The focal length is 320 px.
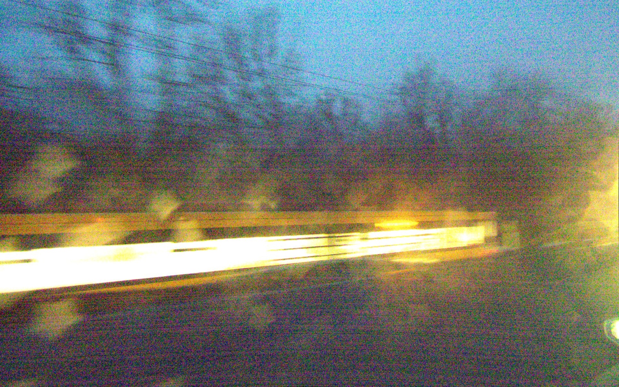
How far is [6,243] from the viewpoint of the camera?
8297 millimetres

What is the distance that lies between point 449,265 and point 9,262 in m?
11.1

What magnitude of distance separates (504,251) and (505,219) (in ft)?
7.45

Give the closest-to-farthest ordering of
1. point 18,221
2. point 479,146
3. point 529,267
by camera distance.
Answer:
point 529,267 < point 18,221 < point 479,146

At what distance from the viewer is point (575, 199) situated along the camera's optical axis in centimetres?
2137

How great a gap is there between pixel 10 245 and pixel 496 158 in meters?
40.5

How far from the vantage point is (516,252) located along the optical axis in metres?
8.91

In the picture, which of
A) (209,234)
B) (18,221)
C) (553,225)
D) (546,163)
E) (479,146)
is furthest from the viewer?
(479,146)

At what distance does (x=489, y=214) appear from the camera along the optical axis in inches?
758

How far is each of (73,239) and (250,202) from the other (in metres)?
5.74

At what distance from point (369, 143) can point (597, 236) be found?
2295 centimetres

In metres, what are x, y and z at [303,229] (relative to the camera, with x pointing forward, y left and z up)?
(12.62, 0.32, -1.27)

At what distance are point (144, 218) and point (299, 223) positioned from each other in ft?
17.9

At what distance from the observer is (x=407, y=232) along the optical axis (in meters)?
15.7

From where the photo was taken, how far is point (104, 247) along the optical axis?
927 centimetres

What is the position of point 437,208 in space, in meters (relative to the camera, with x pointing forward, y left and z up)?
(16.90, -6.70, -0.67)

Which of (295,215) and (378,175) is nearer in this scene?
(295,215)

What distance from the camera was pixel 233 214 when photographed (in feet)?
37.0

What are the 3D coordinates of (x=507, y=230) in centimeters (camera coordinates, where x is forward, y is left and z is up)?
(1087, -670, -114)

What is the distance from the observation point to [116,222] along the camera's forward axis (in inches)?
372

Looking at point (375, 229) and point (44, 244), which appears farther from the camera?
point (375, 229)

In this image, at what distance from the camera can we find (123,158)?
59.1 feet

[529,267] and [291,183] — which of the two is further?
[291,183]
